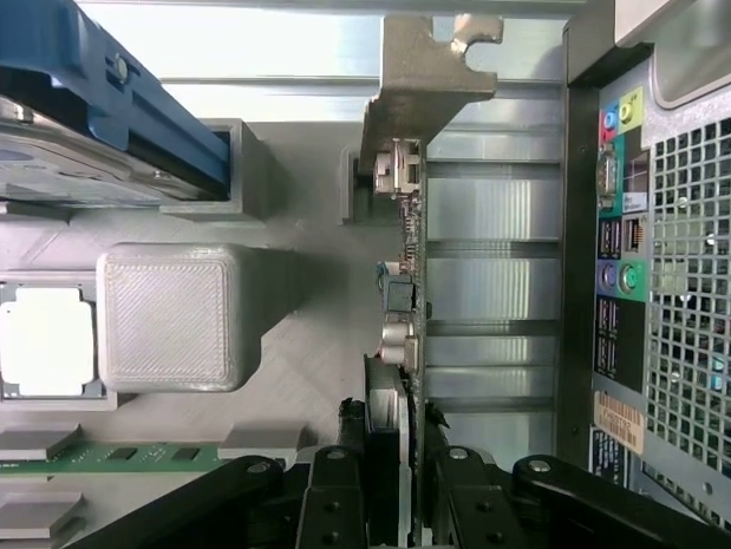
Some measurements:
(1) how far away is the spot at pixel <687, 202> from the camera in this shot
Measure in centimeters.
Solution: 15.8 cm
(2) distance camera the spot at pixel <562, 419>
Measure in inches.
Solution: 8.7 in
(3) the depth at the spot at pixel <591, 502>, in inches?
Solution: 3.5 in
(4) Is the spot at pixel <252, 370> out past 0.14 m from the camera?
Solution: no
